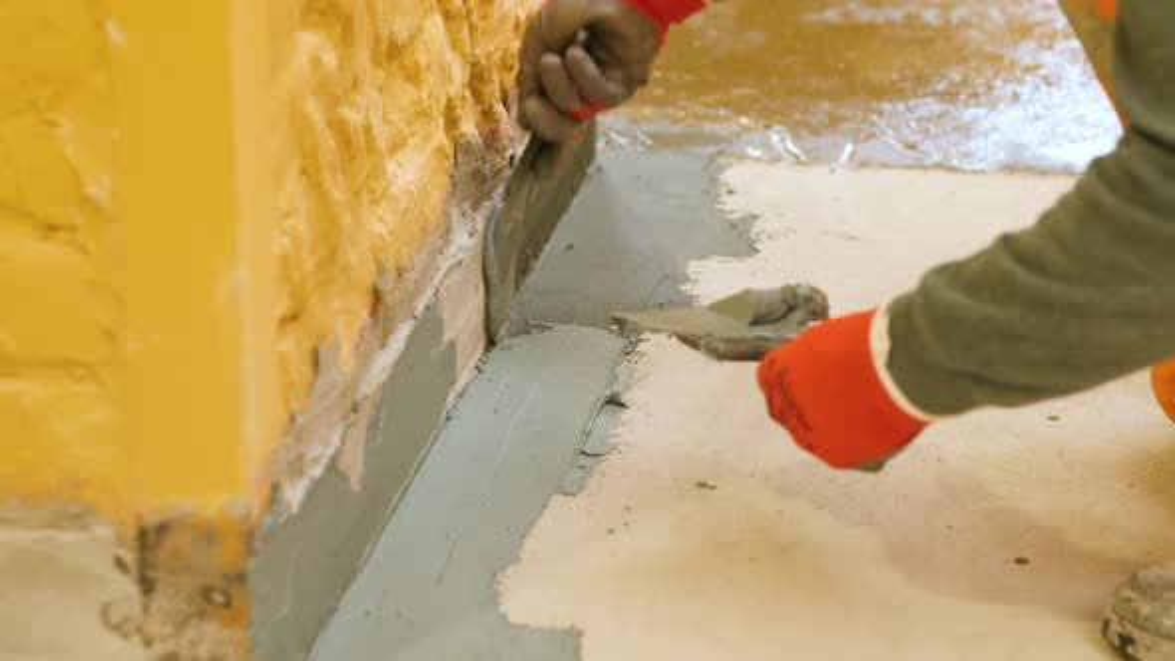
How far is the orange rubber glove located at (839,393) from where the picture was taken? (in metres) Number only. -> 1.502
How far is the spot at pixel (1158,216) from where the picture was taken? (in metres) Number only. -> 1.381
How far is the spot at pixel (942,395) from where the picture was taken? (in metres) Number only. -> 1.455
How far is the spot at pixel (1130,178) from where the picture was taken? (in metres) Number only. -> 1.390
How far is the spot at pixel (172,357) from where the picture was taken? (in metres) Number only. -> 1.411
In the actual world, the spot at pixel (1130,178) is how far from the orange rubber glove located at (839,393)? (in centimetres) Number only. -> 25.0
